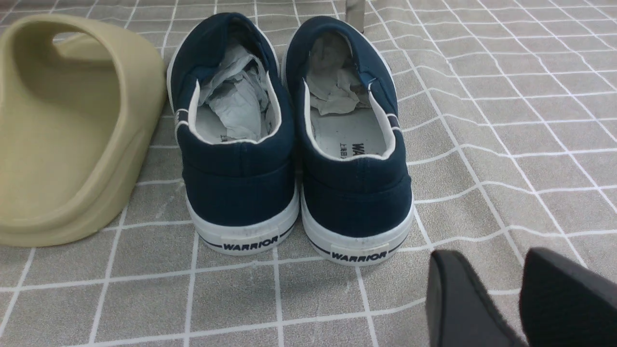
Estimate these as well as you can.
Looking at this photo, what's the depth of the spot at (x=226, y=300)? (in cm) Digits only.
24.7
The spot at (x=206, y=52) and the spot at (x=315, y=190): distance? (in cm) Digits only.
11.6
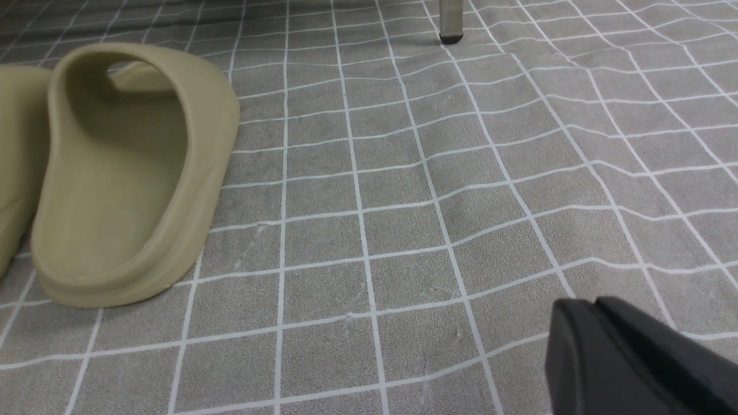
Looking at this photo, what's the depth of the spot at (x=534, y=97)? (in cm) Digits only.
40.4
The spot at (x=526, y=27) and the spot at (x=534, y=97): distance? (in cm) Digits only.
13.1
